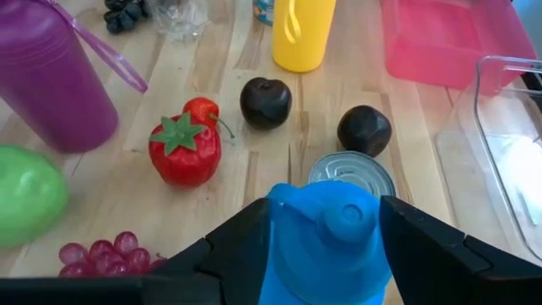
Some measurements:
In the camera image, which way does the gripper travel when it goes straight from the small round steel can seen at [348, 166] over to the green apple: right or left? left
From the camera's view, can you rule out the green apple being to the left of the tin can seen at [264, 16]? no
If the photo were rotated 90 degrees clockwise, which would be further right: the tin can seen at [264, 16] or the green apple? the tin can
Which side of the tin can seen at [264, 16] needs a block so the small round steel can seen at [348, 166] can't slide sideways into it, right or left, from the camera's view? right
